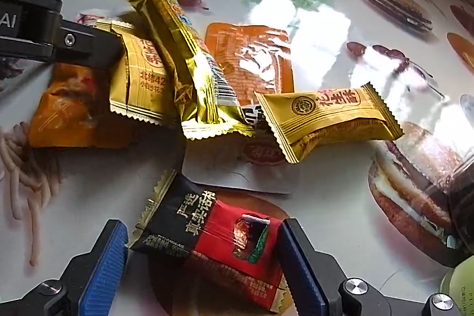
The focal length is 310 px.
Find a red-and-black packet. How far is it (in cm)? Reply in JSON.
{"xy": [227, 242], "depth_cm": 11.0}
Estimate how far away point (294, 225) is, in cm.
10.6
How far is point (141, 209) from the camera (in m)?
0.131
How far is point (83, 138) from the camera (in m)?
0.141
